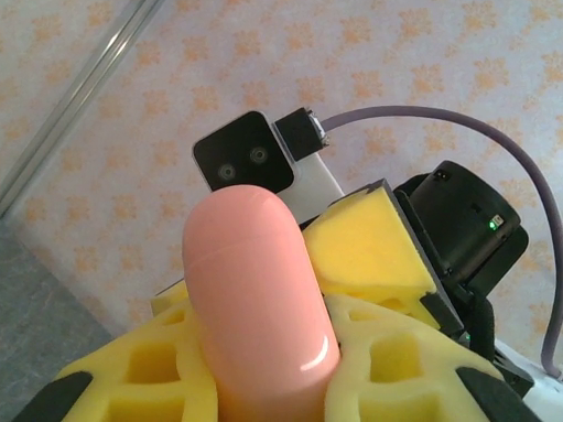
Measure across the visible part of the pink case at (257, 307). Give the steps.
True size ≈ 2.0 cm
Edges: (198, 323), (320, 292)
Apparent size = √((320 - 198)² + (323 - 292)²) = 126 px
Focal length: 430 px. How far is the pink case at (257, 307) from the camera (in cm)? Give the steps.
Depth = focal length × true size / apparent size = 430 × 2.0 / 126 = 6.8 cm
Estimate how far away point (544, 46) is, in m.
0.665
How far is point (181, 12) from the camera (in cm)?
79.3
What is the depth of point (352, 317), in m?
0.078
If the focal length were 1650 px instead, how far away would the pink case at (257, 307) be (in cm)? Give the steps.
Depth = focal length × true size / apparent size = 1650 × 2.0 / 126 = 26.2 cm
